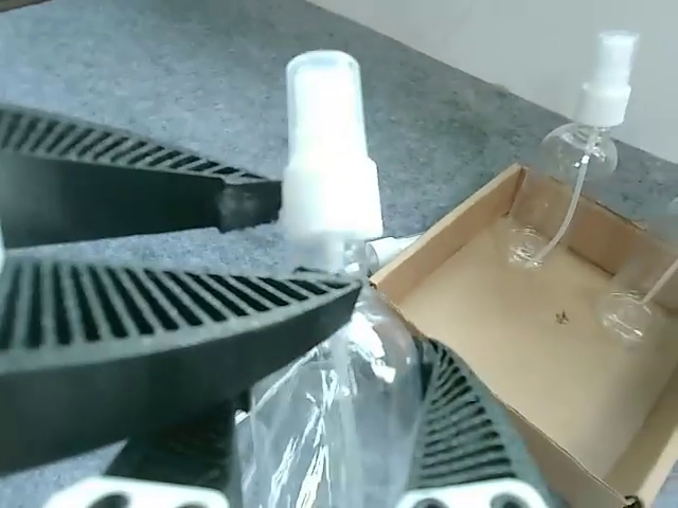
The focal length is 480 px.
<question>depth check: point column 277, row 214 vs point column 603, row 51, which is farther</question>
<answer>point column 603, row 51</answer>
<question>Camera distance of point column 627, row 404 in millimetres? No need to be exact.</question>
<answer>about 255 mm</answer>
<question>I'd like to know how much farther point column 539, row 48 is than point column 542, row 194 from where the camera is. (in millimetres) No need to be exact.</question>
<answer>about 112 mm</answer>
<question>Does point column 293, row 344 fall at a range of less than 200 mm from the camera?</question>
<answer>yep</answer>
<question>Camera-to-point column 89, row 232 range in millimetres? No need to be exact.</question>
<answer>about 113 mm</answer>
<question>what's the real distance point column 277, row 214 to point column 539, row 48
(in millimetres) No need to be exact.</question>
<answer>about 372 mm</answer>
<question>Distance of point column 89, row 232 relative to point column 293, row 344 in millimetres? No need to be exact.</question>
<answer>about 60 mm</answer>
